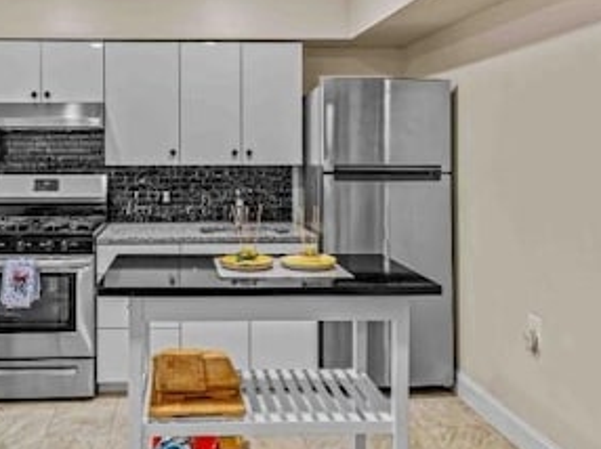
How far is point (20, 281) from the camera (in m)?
3.816
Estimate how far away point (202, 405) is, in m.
2.303
